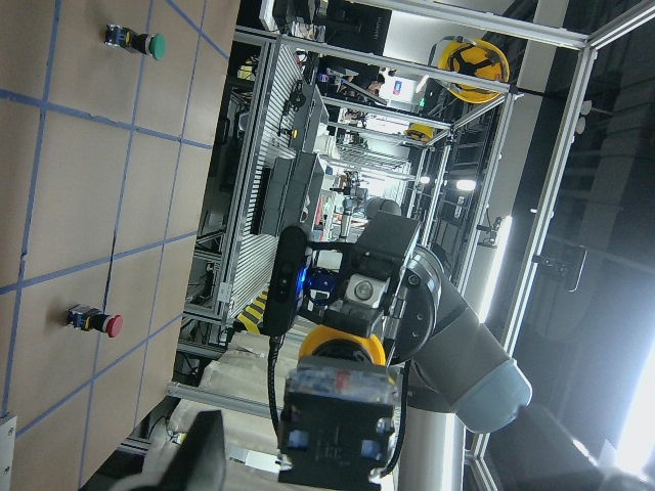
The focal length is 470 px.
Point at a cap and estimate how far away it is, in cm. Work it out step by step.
Position in the image: (158, 43)
Edges: (157, 34), (157, 59)
Size in pixels = 59 - 34 = 25 px
Real size ≈ 3.6 cm
Distance from the camera = focal length * real size / size in pixels = 470 * 3.6 / 25 = 67.7 cm
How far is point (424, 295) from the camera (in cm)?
32.4
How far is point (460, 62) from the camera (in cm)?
212.2
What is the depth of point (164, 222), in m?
1.092
